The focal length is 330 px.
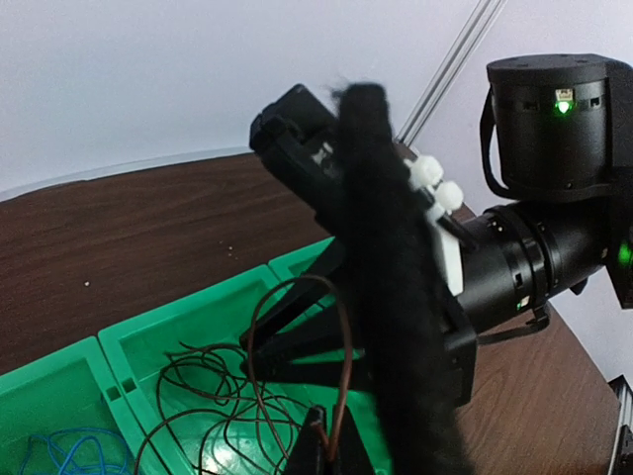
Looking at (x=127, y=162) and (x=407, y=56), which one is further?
(x=407, y=56)

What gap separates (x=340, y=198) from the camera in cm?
9.6

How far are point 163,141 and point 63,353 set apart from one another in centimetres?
30.9

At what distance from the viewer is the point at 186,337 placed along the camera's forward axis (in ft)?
0.669

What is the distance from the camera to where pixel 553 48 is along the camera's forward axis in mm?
427

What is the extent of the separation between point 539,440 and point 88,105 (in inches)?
25.19

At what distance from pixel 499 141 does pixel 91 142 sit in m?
0.389

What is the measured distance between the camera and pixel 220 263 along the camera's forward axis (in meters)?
0.305

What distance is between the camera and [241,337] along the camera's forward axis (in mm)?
169

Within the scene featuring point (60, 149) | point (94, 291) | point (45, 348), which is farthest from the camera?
point (60, 149)

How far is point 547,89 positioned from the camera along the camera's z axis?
0.095m

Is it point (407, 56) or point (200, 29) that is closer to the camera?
point (200, 29)

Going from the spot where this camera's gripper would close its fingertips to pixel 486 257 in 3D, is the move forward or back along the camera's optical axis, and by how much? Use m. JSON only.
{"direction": "forward", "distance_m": 0.040}

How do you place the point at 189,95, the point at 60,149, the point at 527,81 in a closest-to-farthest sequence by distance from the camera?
the point at 527,81
the point at 60,149
the point at 189,95

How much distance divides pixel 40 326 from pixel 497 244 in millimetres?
315

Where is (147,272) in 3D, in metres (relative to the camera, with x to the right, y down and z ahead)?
(-0.158, 0.023, 0.268)

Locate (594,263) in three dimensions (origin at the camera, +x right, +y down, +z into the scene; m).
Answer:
(0.141, 0.009, 0.134)

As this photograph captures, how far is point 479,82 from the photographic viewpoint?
1.832 ft

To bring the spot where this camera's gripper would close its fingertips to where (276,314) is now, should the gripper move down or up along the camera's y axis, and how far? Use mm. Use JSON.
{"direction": "up", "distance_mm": 21}

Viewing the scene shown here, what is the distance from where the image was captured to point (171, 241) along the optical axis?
0.980 feet

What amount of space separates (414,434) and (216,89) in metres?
0.412

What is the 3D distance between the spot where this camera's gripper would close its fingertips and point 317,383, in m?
0.061

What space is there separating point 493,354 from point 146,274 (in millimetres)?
397

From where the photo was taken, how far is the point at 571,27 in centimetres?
38.7

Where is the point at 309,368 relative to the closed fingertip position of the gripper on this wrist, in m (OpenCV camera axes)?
(-0.009, 0.006, 0.062)

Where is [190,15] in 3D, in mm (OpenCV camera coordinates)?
(-138, -238, 266)
